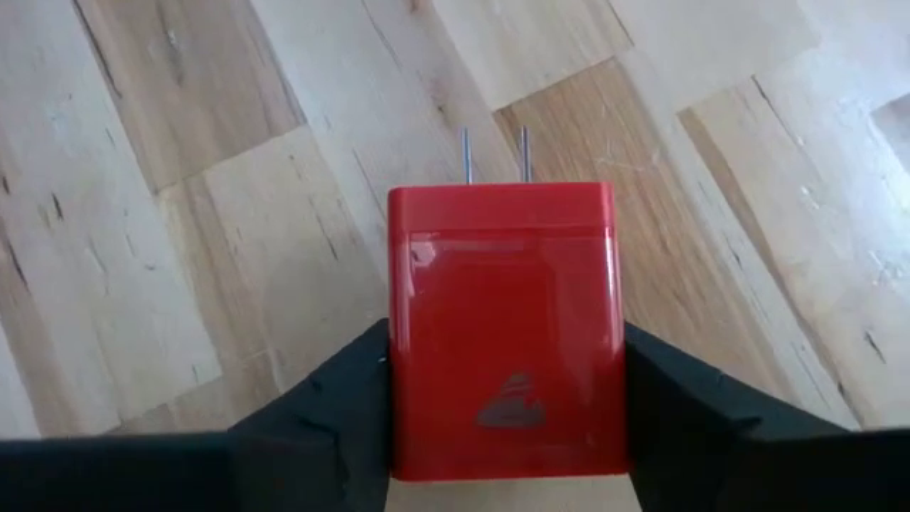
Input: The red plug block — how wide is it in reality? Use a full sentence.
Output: Side to side, the width of the red plug block is about 1.7 inches.
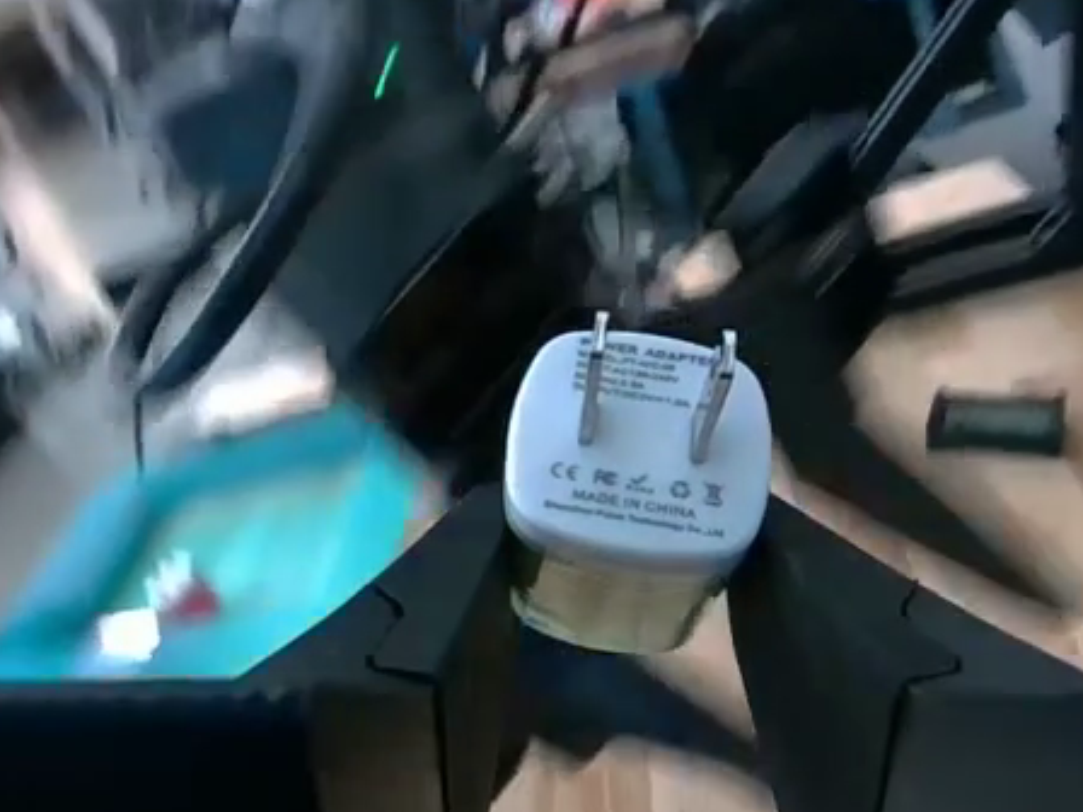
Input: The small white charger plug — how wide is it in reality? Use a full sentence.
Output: Side to side, the width of the small white charger plug is about 1.1 inches.
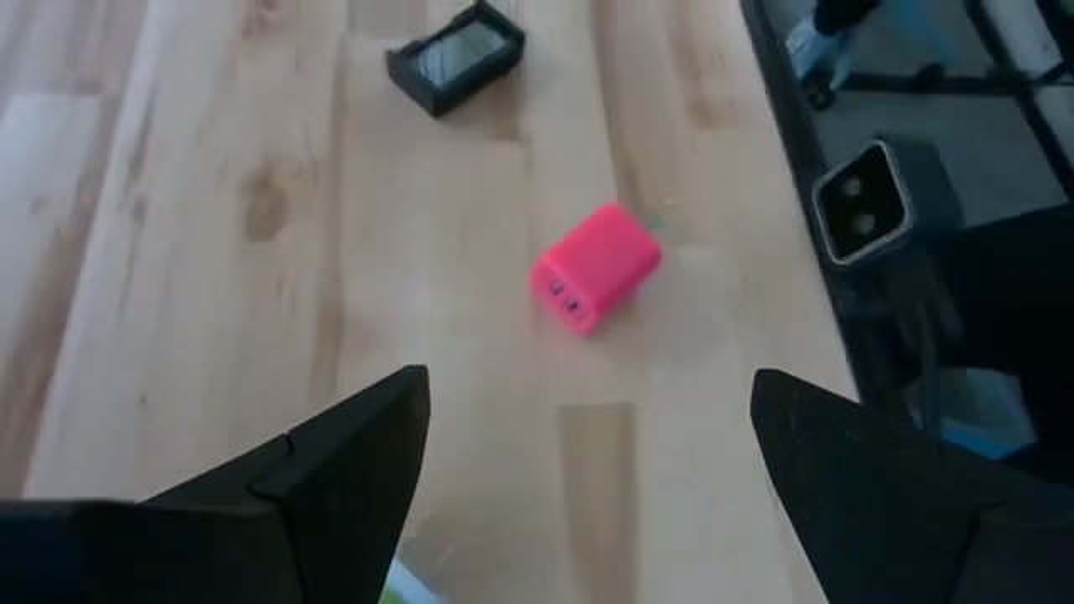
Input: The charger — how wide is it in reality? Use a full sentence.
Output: Side to side, the width of the charger is about 1.3 inches.
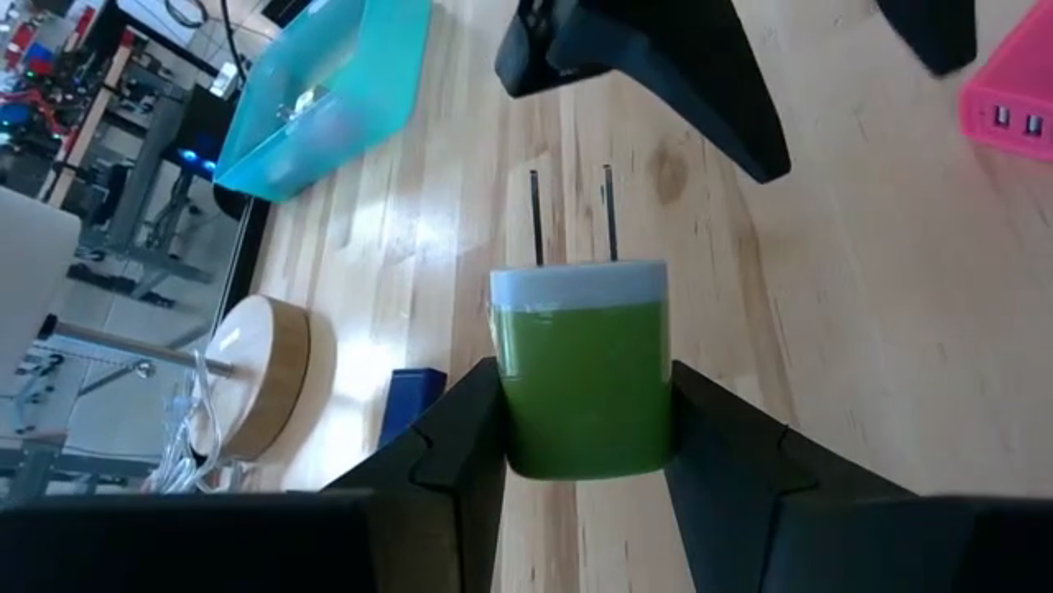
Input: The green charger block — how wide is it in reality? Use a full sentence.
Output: Side to side, the width of the green charger block is about 1.1 inches.
